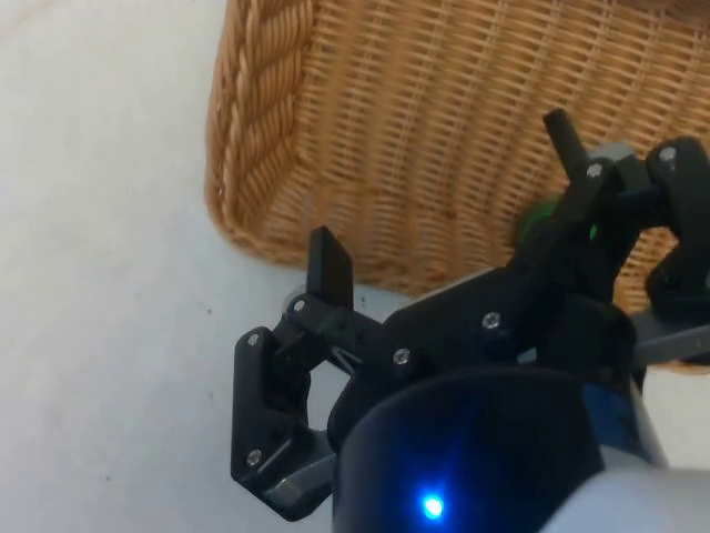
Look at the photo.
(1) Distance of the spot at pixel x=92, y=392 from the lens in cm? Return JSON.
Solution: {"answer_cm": 45.9}
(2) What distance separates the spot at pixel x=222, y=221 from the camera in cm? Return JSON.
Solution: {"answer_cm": 33.2}
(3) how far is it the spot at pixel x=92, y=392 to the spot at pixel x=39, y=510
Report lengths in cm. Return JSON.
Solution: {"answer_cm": 13.0}
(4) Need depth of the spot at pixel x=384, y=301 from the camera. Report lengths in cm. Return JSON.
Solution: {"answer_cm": 41.9}
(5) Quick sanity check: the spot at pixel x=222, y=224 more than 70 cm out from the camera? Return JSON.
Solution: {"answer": false}
